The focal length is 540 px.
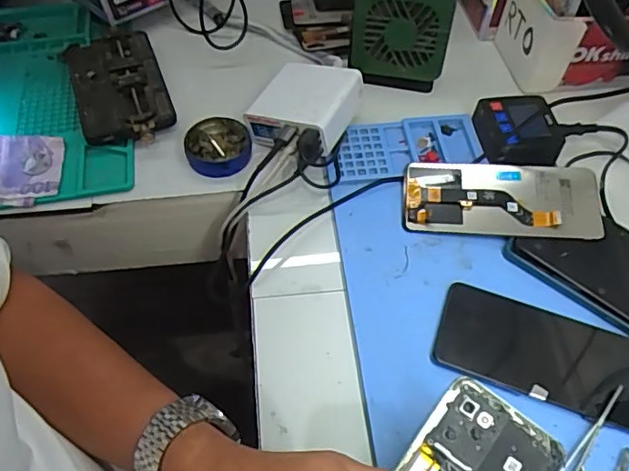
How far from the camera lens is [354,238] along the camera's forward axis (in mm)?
458

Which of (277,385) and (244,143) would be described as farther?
(244,143)

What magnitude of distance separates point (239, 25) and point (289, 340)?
37.8 centimetres

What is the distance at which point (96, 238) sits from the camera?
526 mm

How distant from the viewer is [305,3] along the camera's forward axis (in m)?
0.656

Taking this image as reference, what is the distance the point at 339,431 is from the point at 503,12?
468mm

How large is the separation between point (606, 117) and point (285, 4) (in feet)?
1.255

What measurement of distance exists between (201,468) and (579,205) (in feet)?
1.174

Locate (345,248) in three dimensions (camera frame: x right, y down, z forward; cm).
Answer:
(2.6, 1.1, 45.4)

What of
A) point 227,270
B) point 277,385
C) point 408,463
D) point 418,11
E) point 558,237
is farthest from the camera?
point 227,270

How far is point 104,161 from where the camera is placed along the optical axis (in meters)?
0.514

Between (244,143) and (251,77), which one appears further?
(251,77)

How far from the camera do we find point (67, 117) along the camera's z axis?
53.2 centimetres

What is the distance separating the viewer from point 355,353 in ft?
1.342

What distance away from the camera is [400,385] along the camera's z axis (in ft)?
1.279

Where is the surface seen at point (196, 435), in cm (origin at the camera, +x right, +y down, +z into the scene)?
(-7.3, 12.4, 33.8)

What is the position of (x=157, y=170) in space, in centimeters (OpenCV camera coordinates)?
(-14.6, -6.1, 50.7)

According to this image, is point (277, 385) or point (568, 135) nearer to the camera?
point (277, 385)

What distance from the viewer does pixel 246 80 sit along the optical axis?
1.951 ft

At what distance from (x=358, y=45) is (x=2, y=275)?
14.87 inches

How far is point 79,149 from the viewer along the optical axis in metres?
0.518

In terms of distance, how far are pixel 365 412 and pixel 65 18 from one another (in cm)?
54.8

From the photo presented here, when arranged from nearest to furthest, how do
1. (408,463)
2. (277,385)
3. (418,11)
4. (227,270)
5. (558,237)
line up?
(408,463) → (277,385) → (558,237) → (418,11) → (227,270)
